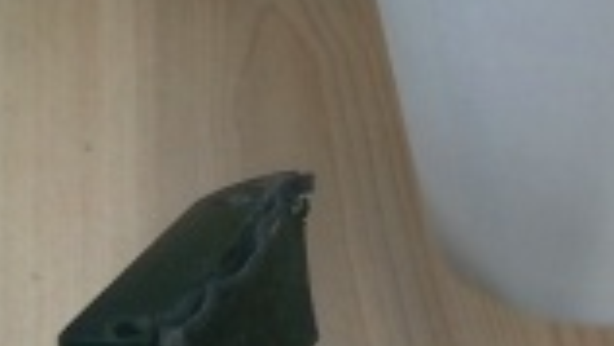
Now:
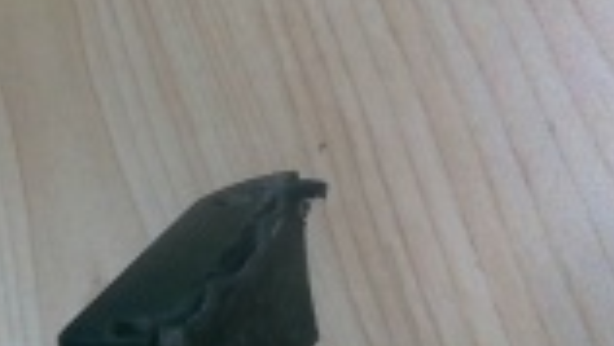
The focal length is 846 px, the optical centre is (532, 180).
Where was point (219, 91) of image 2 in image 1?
[481, 309]
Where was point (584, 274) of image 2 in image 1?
out of view
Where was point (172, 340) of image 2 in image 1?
on the gripper
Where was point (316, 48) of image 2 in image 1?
hidden
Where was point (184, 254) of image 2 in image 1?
on the gripper
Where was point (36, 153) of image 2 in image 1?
hidden
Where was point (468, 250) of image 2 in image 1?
out of view
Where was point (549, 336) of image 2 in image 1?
out of view
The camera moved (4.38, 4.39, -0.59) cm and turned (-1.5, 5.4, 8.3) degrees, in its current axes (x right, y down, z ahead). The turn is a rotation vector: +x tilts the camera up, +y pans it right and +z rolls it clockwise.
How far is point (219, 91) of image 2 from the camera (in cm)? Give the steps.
Same point in image 1: (481, 309)
Lens distortion: small
With the camera's turn undone = (481, 309) rotated by (1.5, -5.4, -8.3) degrees = (419, 299)
Parallax in y = 299 - 91 = 208 px
Pixels from centre = 299 - 180 = 119 px
Depth = (focal length * move down - pixels from centre * move ahead) / parallax = (846 * 4.39 - 119 * (-0.59)) / 208 = (3713.94 - (-70.21)) / 208 = 3784.15 / 208 = 18.2 cm
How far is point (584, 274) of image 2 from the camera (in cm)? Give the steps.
Same point in image 1: out of view, so can't triangulate
Estimated depth ≈ 15.5 cm
